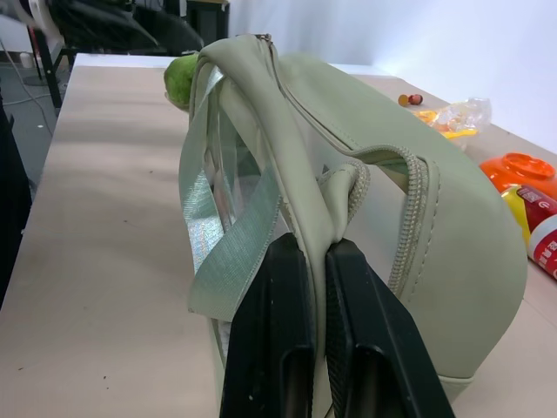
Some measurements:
<question>Checking: how far is pixel (469, 258) from pixel (414, 353)? Give it in cm.</question>
<answer>The straight-line distance between pixel (469, 258) and pixel (414, 353) is 4.7 centimetres.</answer>
<question>What's the range from the camera to pixel (273, 285)? Give it in cm.</question>
<answer>The z-distance from the camera to pixel (273, 285) is 6.8 centimetres.</answer>
<question>Looking at this photo, what's the depth of pixel (139, 309)? Give it in cm.</question>
<answer>The camera depth at pixel (139, 309) is 23.1 centimetres.</answer>
<question>Identify whichever of pixel (502, 130) and pixel (526, 170) lies farther from the camera.</question>
<answer>Of pixel (502, 130) and pixel (526, 170), the one farther from the camera is pixel (502, 130).</answer>
<question>Estimate the real-world distance between pixel (273, 285) and pixel (502, 130). Give it in cm.</question>
<answer>The segment joining pixel (273, 285) and pixel (502, 130) has a length of 72.0 centimetres.</answer>
<question>Please report the distance between the lens and pixel (414, 353). Give it in cm.</question>
<answer>Seen from the camera, pixel (414, 353) lies at a depth of 6.0 centimetres.</answer>
<question>How far into the scene is pixel (469, 258), counting from the camera? Give it in cm.</question>
<answer>From where the picture was taken, pixel (469, 258) is about 9.5 centimetres away.</answer>
<question>How far off is pixel (450, 180) from whoever took this picture? Give it in cm.</question>
<answer>The camera sees pixel (450, 180) at a depth of 9.3 centimetres.</answer>
